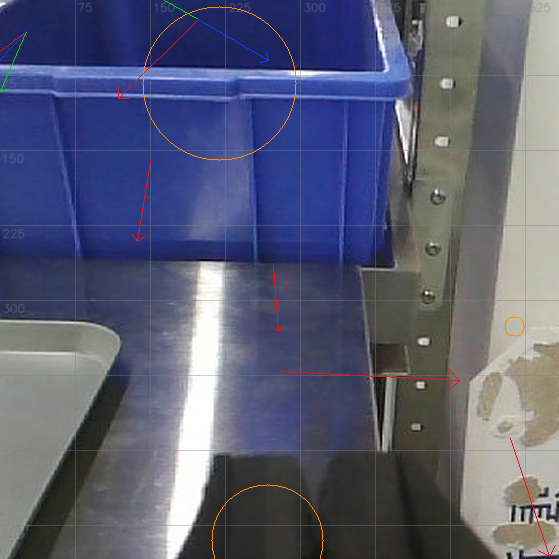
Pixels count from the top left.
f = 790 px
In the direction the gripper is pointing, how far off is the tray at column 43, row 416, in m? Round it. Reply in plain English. Still 0.24 metres.
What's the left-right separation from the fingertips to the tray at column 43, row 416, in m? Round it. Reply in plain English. About 0.13 metres left.
